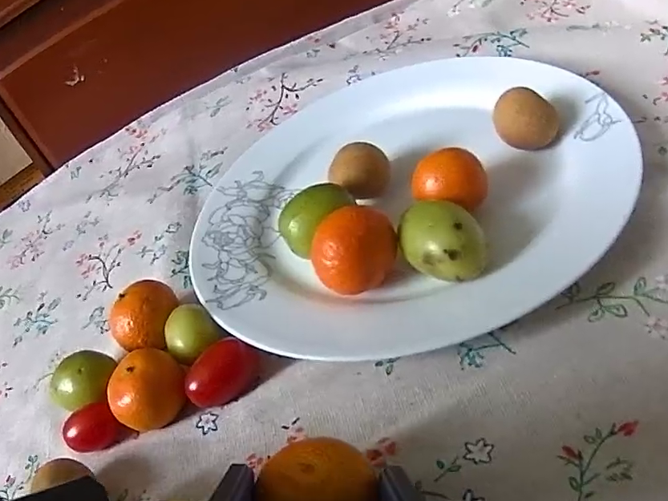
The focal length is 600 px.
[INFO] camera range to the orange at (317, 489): 13.4 cm
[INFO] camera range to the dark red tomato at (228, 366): 21.8 cm
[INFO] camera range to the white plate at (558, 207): 21.1 cm
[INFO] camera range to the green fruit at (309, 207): 23.1 cm
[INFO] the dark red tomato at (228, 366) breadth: 2.1 cm
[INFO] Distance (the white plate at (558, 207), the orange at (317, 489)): 14.7 cm
